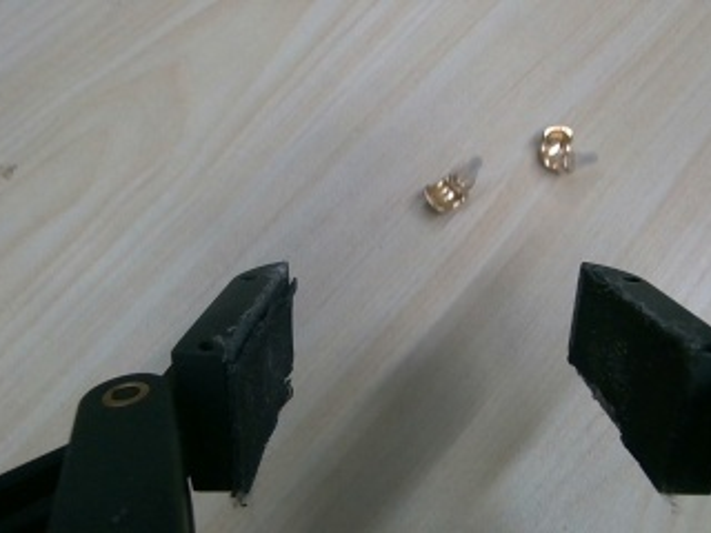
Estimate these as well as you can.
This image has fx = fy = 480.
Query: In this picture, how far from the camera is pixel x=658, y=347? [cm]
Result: 7.0cm.
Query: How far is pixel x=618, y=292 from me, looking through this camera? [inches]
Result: 3.2in.
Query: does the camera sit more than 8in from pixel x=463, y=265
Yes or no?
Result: No.
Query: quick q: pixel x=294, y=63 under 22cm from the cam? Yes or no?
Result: Yes.
